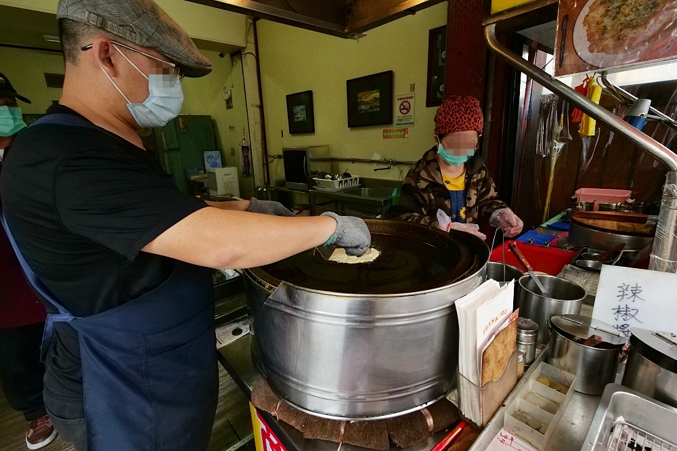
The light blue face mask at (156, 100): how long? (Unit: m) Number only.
0.170
